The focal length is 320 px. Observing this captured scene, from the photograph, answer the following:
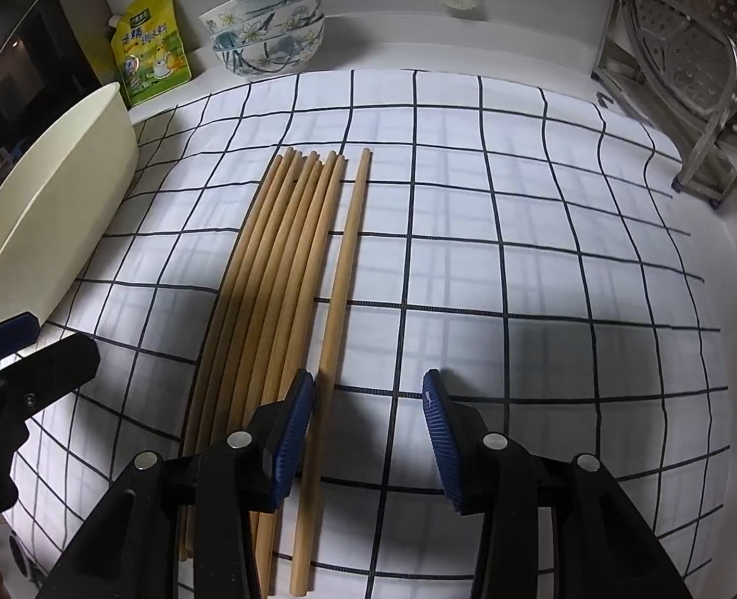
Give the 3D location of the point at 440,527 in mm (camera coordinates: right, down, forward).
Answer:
(29, 90, 101)

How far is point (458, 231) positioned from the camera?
0.524ft

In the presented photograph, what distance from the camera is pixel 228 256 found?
16.4 cm

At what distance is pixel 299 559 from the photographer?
97mm

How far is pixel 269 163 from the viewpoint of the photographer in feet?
0.647

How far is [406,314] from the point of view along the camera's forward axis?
142 mm

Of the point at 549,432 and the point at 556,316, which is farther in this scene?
the point at 556,316

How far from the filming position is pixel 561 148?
0.183 m

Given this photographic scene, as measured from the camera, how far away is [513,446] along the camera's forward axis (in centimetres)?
7.2

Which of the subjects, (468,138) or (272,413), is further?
(468,138)

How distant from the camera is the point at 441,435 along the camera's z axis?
0.296 ft

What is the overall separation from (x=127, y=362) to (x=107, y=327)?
36 mm

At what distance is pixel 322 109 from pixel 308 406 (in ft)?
0.693

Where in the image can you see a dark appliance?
(17,72)

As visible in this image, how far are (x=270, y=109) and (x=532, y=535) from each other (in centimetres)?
29.0

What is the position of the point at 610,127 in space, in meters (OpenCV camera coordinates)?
(0.177, -0.127, 0.159)

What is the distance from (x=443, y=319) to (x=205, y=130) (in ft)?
0.812

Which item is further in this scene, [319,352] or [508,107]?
[508,107]
